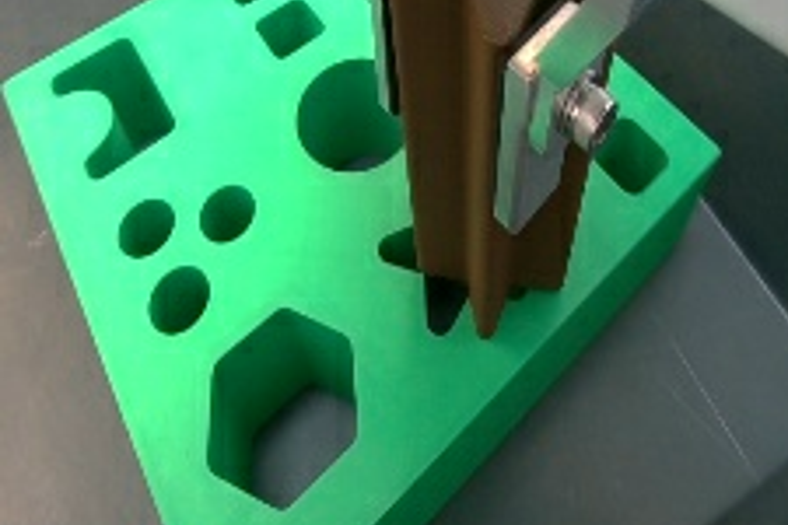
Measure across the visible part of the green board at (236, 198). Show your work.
True span: about 24.5 cm
Opposite edges: (67, 46), (499, 435)
Span in the image = sqrt((499 - 67)^2 + (435 - 46)^2) = 581 px
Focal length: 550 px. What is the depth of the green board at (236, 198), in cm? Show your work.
Depth = focal length * true span / span in the image = 550 * 24.5 / 581 = 23.2 cm
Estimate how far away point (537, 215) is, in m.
0.163
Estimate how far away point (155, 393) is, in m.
0.186
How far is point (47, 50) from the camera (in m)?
0.334
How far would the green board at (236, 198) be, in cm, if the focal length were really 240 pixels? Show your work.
Depth = focal length * true span / span in the image = 240 * 24.5 / 581 = 10.1 cm
